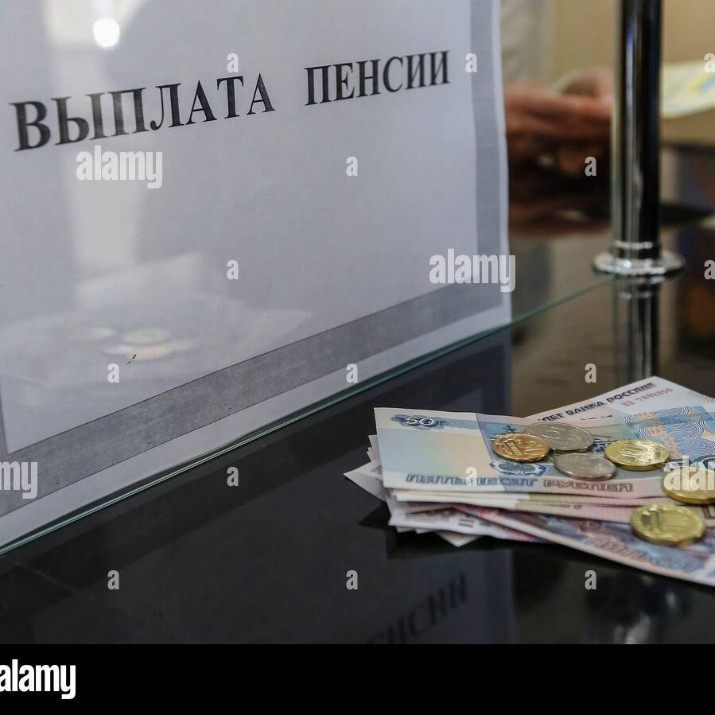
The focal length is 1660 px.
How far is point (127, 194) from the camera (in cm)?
51.6
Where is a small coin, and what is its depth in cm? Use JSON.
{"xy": [667, 525], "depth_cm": 48.1}
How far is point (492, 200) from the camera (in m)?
0.672
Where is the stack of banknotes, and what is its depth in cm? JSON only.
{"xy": [595, 514], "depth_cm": 49.0}
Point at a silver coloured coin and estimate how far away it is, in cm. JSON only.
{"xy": [561, 436], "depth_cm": 53.5}
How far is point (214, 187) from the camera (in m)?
0.547
